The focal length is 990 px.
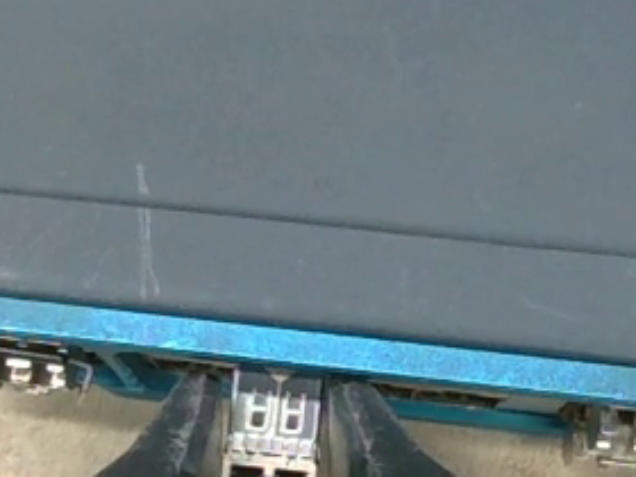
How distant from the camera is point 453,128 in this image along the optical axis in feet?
0.488

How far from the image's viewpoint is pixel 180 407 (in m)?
0.123

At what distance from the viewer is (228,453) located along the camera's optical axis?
0.457 feet

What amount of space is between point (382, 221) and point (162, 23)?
47 mm

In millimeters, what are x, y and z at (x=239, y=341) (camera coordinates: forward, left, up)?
(138, 11, -15)

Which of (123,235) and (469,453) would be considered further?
(469,453)

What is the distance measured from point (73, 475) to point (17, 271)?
49 millimetres

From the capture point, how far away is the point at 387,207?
145 millimetres

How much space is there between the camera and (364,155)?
0.483ft

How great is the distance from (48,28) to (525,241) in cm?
8.0

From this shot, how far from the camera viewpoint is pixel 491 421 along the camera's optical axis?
0.173 m

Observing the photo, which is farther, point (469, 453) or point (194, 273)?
point (469, 453)

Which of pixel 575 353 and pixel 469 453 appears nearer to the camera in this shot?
pixel 575 353

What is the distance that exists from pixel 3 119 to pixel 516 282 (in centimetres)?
8.0

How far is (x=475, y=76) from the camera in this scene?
0.152 m

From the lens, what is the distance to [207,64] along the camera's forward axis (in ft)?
0.501

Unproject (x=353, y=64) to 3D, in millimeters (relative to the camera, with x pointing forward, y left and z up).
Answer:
(153, -5, 26)

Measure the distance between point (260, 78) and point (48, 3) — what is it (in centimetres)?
3.6

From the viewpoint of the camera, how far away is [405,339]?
0.139 meters

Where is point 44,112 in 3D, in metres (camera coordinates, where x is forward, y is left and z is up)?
(0.150, 0.042, 0.019)

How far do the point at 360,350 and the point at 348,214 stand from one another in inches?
0.80
